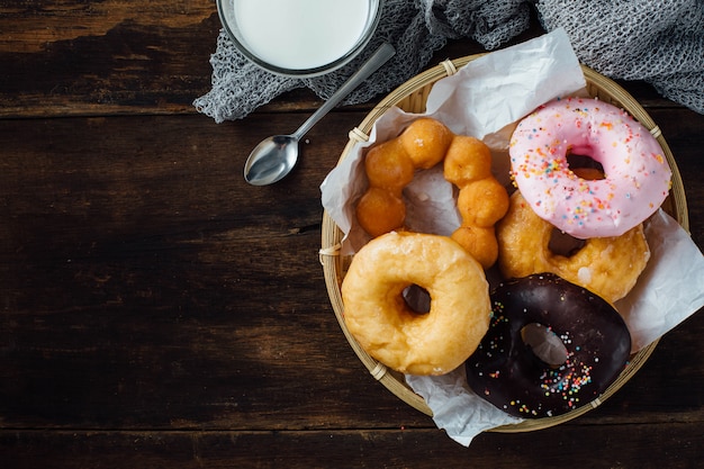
How long is the spoon handle at its longest point? Tell me briefly.
Best guess, 3.0 in.
Tell me if the woven bamboo basket is wider than 6 in. True or false?
true
Please compute the straight-line distance between the woven bamboo basket located at 415,105 and the spoon handle located at 349,86. Answer in a sentence.
It comes to 1.6 in.
Report the depth value at the chocolate glazed donut located at 532,373. Tell me briefly.
Close to 24.0 in.
From this photo, how wide is the chocolate glazed donut located at 532,373? Answer in a sentence.
That'd be about 3.5 in.
Please work out how wide the pink glazed donut located at 603,146 is. Tell me briefly.
Maybe 3.5 in.
I need the width of the spoon handle. Tell me briefly.
About 0.3 in across.
